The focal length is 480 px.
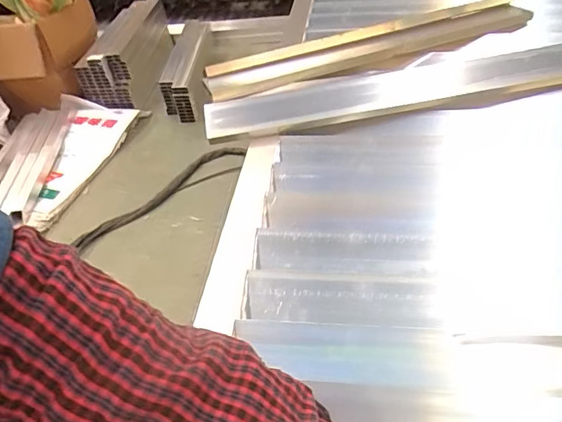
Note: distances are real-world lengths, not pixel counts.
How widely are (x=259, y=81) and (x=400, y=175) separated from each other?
1.263ft

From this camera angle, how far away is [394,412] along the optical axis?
19.69 inches

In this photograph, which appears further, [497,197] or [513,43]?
[513,43]

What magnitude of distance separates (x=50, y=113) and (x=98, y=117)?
254 millimetres

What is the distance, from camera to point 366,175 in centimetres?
76.8

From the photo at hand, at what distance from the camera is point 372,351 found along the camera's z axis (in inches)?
21.71

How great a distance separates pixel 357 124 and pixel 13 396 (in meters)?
0.692

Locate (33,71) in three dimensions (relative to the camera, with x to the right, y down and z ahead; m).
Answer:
(-1.188, -0.670, 2.354)

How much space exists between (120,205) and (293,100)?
4.848ft

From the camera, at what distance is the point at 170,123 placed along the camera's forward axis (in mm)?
2348

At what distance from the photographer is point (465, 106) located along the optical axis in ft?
2.787

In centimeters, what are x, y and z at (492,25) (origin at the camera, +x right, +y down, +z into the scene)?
(46.7, -40.8, 103.7)

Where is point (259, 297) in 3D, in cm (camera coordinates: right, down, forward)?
(-2.8, 11.3, 62.7)

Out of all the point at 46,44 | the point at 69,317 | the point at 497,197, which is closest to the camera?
the point at 69,317

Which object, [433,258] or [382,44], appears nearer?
[433,258]

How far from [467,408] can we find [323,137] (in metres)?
0.501

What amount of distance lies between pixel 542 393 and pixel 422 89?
1.794 ft

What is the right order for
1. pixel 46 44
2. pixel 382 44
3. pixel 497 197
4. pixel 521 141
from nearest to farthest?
pixel 497 197
pixel 521 141
pixel 382 44
pixel 46 44

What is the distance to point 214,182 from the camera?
2052mm

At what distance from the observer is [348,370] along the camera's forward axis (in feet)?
1.780

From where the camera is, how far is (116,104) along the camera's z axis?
7.732 ft

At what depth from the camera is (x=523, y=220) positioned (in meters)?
0.665
